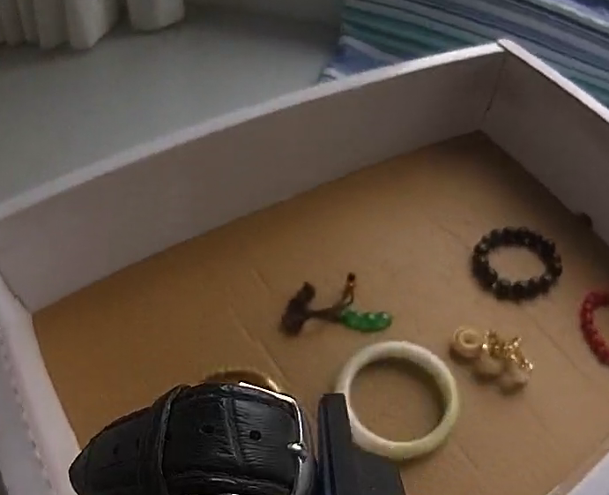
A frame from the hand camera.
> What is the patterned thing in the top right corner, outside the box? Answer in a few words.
Striped blue and white fabric
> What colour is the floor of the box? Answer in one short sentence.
The floor of the box is brown.
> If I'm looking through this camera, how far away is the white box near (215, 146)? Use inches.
13.6 in
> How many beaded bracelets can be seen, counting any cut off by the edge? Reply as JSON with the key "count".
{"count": 2}
